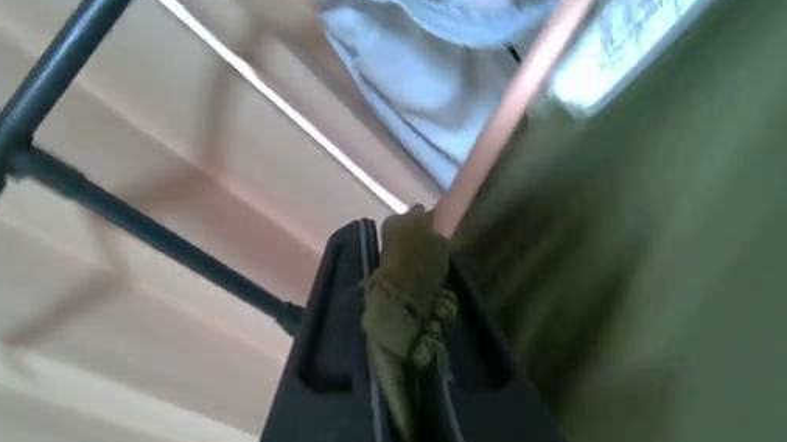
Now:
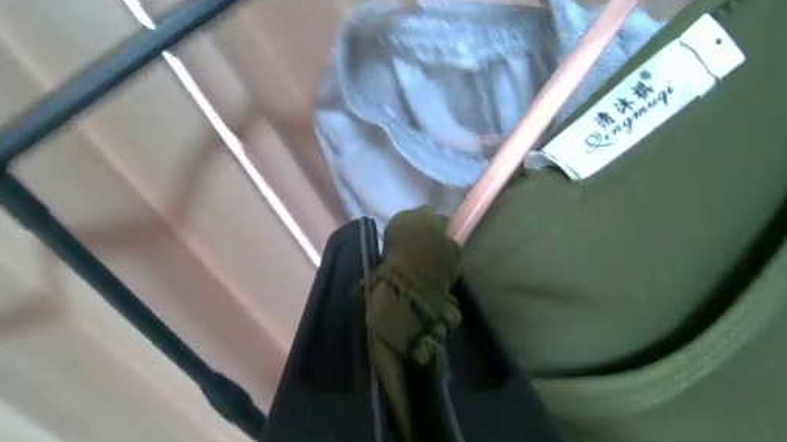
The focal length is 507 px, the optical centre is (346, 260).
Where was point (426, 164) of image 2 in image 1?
[454, 32]
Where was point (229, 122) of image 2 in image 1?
[236, 48]
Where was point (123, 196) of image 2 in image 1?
[152, 154]
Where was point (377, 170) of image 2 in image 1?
[401, 59]
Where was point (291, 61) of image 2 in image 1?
out of view
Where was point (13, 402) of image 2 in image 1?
[106, 373]
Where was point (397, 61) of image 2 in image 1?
out of view
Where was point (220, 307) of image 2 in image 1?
[274, 244]
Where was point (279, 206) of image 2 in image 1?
[307, 126]
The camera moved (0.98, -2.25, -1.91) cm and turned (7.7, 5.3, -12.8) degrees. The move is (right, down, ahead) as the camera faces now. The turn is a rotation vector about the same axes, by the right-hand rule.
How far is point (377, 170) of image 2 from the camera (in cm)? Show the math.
In image 1: (401, 59)
Lens distortion: small
With the camera's turn undone = (401, 59) rotated by (-7.7, -5.3, 12.8) degrees = (387, 146)
Parallax in y = 146 − 170 = -24 px
Pixels from centre = 146 − 260 = -114 px
Depth = (focal length × move down − pixels from centre × move ahead) ÷ parallax = (507 × (-2.25) − (-114) × (-1.91)) ÷ (-24) = (-1140.75 − 217.74) ÷ (-24) = -1358.49 ÷ (-24) = 56.6 cm
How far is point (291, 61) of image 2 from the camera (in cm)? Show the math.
In image 1: out of view, so can't triangulate
Depth by eye ≈ 59.8 cm
